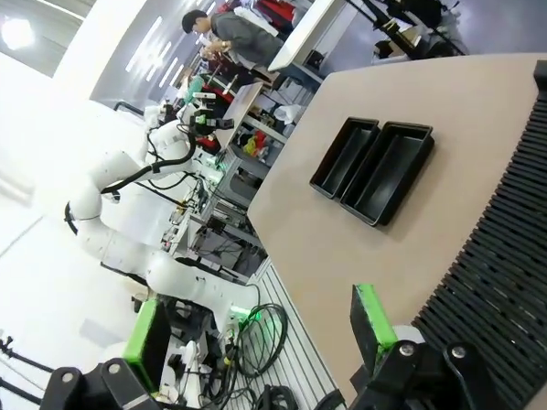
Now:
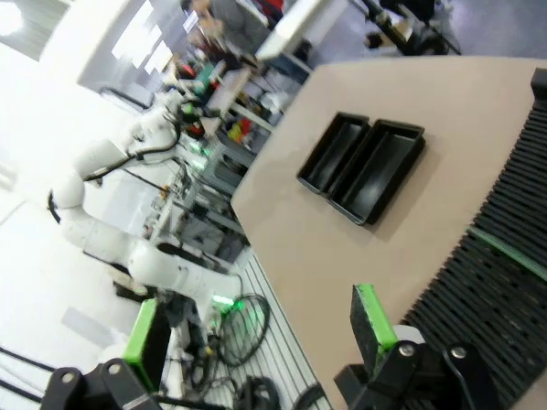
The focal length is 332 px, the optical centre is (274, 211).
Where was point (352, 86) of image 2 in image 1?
[362, 92]
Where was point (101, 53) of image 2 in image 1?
[114, 69]
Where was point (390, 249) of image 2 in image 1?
[403, 248]
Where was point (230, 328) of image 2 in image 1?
[248, 338]
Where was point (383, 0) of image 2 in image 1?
[390, 8]
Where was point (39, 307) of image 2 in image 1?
[57, 320]
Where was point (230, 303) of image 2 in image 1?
[248, 313]
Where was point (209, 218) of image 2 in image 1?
[226, 232]
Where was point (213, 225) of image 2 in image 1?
[231, 239]
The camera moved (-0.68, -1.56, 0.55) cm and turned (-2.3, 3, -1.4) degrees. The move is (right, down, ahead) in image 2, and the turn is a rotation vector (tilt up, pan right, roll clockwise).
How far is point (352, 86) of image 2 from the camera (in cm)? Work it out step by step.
Same point in image 1: (362, 92)
Lens distortion: too large to triangulate
Depth: about 81.1 cm
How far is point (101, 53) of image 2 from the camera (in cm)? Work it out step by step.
Same point in image 1: (114, 69)
Lens distortion: too large to triangulate
Depth: about 374.4 cm
